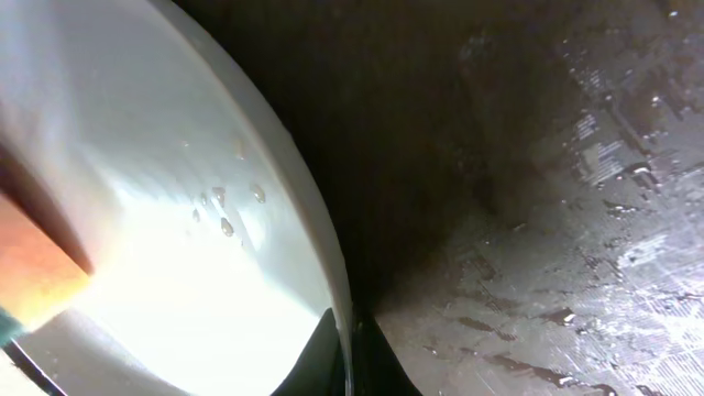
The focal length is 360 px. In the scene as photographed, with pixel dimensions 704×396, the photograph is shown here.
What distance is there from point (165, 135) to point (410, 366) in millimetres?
92

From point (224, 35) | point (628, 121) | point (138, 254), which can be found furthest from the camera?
point (138, 254)

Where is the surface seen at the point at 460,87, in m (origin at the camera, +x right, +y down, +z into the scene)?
(0.020, -0.020, 0.065)

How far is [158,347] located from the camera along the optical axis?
0.146 m

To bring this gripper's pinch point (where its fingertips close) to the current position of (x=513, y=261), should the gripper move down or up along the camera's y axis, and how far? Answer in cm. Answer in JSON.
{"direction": "up", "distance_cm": 2.1}

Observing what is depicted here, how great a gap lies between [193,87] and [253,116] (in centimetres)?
1.9

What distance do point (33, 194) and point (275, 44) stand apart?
126 millimetres

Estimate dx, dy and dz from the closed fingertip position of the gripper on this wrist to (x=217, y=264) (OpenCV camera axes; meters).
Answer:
(-0.041, -0.014, 0.016)

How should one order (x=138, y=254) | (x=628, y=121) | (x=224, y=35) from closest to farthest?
(x=628, y=121), (x=224, y=35), (x=138, y=254)

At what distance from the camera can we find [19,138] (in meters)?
0.124

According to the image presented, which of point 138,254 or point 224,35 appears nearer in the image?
point 224,35

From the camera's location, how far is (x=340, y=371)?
6.9 cm

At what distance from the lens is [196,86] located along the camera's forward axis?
0.283 ft

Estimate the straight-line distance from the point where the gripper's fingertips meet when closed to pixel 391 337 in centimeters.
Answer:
1.2

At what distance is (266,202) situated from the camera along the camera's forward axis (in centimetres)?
9.3

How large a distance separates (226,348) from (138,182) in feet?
0.212

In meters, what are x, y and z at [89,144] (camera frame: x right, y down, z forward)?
(-0.082, -0.016, 0.112)

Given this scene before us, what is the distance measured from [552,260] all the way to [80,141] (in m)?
0.137

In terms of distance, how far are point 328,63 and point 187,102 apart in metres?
0.040

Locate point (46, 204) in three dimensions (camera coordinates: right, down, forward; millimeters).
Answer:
(-116, 3, 136)

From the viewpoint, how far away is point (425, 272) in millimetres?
84

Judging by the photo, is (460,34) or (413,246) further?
(413,246)

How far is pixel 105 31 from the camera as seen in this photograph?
0.090 meters

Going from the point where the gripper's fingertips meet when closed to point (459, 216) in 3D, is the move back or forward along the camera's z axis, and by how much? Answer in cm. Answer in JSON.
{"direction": "back", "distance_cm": 2.0}

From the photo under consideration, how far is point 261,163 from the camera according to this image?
3.46 inches

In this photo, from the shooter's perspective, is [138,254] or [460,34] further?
[138,254]

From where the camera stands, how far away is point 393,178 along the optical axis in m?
0.077
